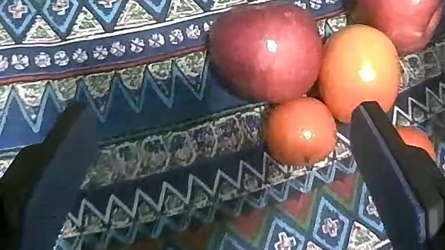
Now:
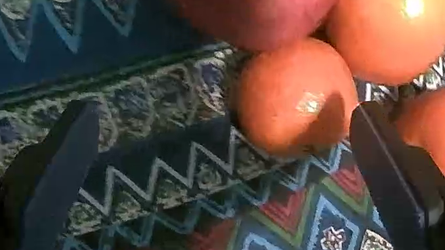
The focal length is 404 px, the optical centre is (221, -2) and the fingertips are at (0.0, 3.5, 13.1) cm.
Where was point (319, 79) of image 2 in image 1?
[311, 120]
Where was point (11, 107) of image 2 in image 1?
[132, 140]
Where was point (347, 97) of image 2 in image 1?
[329, 131]
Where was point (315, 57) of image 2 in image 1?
[308, 108]
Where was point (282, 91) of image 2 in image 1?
[289, 127]
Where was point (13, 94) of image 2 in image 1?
[134, 132]
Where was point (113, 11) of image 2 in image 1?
[192, 84]
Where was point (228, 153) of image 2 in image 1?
[262, 167]
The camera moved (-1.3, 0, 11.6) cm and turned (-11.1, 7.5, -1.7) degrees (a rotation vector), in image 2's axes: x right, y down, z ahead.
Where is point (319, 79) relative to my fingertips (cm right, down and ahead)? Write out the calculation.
Match in image 1: (311, 120)
Lens distortion: small
Corrected for the turn = (311, 120) rotated by (11.1, -7.5, 1.7) degrees = (252, 38)
Shift in x = 252 - 319 = -67 px
Pixels from centre = 252 - 221 = 31 px
Depth = (focal length * move right - pixels from centre * move ahead) / shift = (404 * (-1.3) - 31 * 11.6) / (-67) = (-525.2 - 359.6) / (-67) = -884.8 / (-67) = 13.2 cm
Right of the camera = (x - centre x) * depth / focal length = (319 - 221) * 13.2 / 404 = 3.2 cm
Down from the camera = (y - centre y) * depth / focal length = (79 - (-2)) * 13.2 / 404 = 2.6 cm
From the fingertips = (right, down, depth) - fingertips = (3.2, 2.6, 13.2) - (0.0, 3.5, 13.1) = (3.2, -0.9, 0.1) cm
If I closed now, would that point be between the fingertips? maybe
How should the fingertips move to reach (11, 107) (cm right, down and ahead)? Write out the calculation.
Match in image 1: (132, 140)
Lens distortion: too large to triangulate
Depth ~ 13.8 cm
Right of the camera ~ -8.2 cm
Down from the camera ~ 4.2 cm
From the fingertips = (right, down, depth) - fingertips = (-8.2, 4.2, 13.8) - (0.0, 3.5, 13.1) = (-8.2, 0.7, 0.7) cm
If I closed now, would that point be between the fingertips? no
